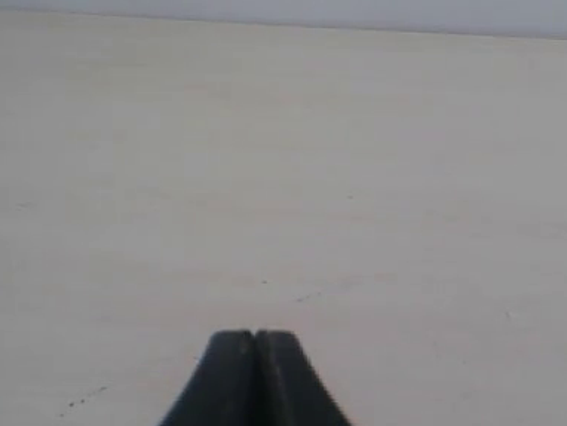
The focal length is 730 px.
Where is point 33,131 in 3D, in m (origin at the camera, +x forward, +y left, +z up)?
(0.502, 0.174, 0.057)

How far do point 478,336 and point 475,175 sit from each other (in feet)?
0.462

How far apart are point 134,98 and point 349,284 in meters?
0.245

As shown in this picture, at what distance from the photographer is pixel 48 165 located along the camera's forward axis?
46.9 cm

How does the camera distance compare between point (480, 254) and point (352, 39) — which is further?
point (352, 39)

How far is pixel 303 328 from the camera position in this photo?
36.2 centimetres

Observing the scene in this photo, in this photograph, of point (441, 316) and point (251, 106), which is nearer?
point (441, 316)

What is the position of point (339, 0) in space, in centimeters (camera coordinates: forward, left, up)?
(63.9, -4.9, 18.6)

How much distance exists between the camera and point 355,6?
2.103ft

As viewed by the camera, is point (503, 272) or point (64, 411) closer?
point (64, 411)

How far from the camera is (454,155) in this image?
1.610 ft

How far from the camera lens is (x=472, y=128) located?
51.9cm

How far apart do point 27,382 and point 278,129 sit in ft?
0.825

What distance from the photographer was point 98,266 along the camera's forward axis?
1.292 feet

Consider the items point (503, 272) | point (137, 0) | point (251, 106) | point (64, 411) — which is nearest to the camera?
point (64, 411)

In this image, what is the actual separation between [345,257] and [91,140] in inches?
7.97

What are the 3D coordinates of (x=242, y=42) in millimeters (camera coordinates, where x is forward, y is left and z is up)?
(625, 35, 147)

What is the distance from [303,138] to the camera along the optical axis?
0.503 m

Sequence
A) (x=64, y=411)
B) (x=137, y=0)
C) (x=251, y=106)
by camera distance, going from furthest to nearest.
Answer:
(x=137, y=0) → (x=251, y=106) → (x=64, y=411)

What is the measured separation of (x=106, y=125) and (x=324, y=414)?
449 millimetres

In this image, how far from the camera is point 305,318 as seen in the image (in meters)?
0.368

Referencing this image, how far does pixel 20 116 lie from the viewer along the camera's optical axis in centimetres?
51.8

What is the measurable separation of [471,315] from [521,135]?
0.187 meters
